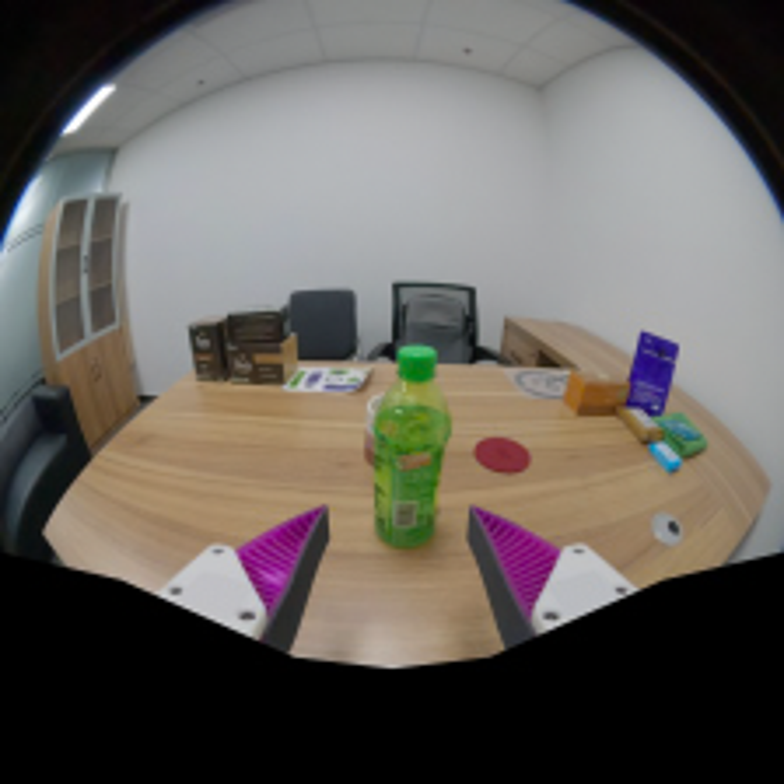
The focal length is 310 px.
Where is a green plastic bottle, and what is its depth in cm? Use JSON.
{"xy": [411, 425], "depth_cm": 22.7}
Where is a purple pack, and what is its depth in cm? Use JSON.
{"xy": [652, 372], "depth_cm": 50.8}
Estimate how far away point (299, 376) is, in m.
0.697
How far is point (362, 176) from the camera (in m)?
1.454
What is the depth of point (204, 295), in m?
1.684
